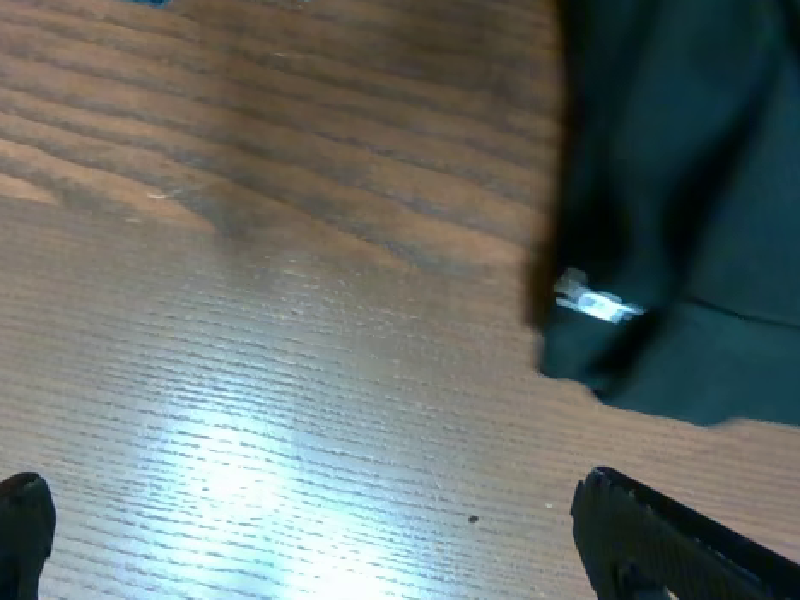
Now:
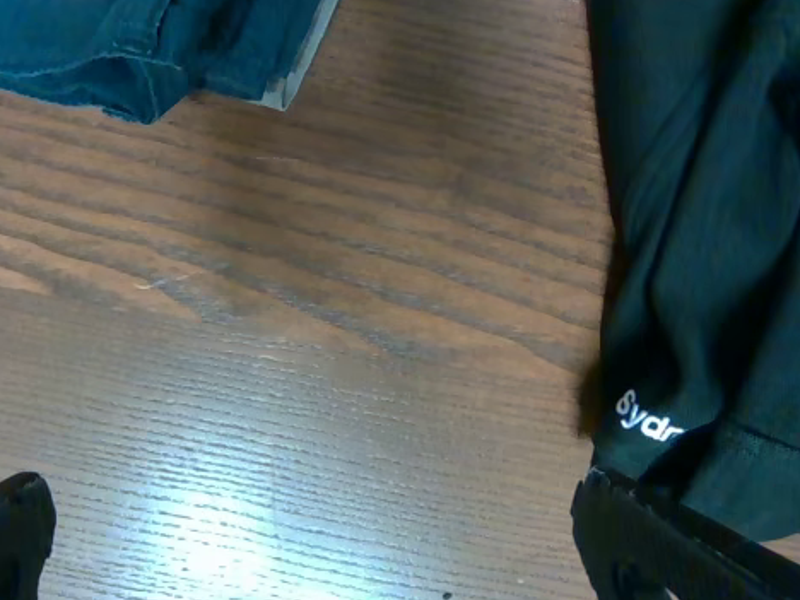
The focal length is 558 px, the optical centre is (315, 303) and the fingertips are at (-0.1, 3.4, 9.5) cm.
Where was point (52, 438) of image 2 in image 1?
[66, 356]
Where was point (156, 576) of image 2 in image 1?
[177, 496]
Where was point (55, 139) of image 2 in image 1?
[59, 34]
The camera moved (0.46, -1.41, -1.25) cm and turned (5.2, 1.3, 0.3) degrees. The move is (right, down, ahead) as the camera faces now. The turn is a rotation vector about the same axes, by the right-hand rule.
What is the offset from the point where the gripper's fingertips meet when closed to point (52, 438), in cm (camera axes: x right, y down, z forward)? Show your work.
Match in image 1: (66, 356)
Lens distortion: small
Corrected for the turn = (66, 356) rotated by (-5.2, -1.3, -0.3) degrees = (48, 410)
Shift in y = 410 − 438 = -28 px
Pixels from centre = 410 − 303 = 107 px
Depth = (focal length × move down − pixels from centre × move ahead) ÷ shift = (558 × (-1.41) − 107 × (-1.25)) ÷ (-28) = (-786.78 − (-133.75)) ÷ (-28) = -653.03 ÷ (-28) = 23.3 cm
Right of the camera = (x − centre x) × depth ÷ focal length = (52 − 315) × 23.3 ÷ 558 = -11.0 cm
Down from the camera = (y − centre y) × depth ÷ focal length = (438 − 303) × 23.3 ÷ 558 = 5.6 cm
From the fingertips = (right, down, depth) − fingertips = (-11.0, 5.6, 23.3) − (-0.1, 3.4, 9.5) = (-10.9, 2.2, 13.8) cm
Is that point where the fingertips would close? no
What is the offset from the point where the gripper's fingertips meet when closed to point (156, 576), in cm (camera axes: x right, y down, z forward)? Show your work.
Match in image 1: (177, 496)
Lens distortion: small, but the point shifts too little to triangulate reliably
Depth by eye ≈ 22.4 cm
Right of the camera ≈ -6.5 cm
Down from the camera ≈ 11.1 cm
From the fingertips = (right, down, depth) − fingertips = (-6.5, 11.1, 22.4) − (-0.1, 3.4, 9.5) = (-6.4, 7.7, 12.9) cm
Is that point where the fingertips would close? no
